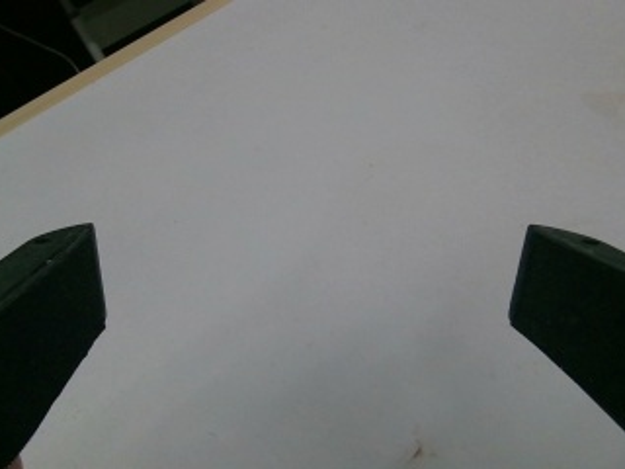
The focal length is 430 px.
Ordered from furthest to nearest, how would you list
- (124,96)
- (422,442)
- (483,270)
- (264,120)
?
(124,96)
(264,120)
(483,270)
(422,442)

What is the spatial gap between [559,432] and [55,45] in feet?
2.66

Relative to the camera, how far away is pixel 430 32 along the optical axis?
0.31 meters

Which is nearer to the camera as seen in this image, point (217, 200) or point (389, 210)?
point (389, 210)

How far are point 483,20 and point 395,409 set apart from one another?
0.896 ft

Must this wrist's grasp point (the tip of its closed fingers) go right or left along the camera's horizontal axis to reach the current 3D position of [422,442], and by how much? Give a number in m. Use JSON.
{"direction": "right", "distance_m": 0.038}

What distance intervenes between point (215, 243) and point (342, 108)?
0.12 meters

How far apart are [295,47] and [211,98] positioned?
80mm

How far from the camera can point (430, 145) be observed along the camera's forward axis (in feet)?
0.78

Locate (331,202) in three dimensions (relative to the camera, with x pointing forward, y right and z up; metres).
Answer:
(0.226, 0.009, 0.017)

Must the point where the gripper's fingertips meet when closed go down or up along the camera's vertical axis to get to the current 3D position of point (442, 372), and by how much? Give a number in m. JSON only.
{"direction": "down", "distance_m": 0.050}

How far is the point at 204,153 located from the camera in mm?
273

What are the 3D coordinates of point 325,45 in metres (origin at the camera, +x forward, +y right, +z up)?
(0.326, 0.009, 0.144)

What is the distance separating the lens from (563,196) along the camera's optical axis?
0.20 meters

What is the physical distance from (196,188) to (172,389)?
0.400 feet

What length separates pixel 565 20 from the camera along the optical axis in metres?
0.28

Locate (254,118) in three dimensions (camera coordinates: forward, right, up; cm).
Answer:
(28.6, -3.9, 7.9)

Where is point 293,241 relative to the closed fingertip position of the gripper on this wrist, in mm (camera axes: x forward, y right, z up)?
(103, -10, -1)

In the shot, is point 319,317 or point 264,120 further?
point 264,120

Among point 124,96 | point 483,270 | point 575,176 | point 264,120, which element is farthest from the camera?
point 124,96

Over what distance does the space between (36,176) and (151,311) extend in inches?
6.84

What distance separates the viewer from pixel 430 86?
0.882 ft

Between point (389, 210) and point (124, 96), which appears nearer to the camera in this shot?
point (389, 210)

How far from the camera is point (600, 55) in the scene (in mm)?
256

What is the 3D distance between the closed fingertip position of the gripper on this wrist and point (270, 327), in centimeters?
8.8

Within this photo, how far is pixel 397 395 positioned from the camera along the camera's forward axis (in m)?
0.16

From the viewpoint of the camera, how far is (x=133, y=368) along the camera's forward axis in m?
0.19
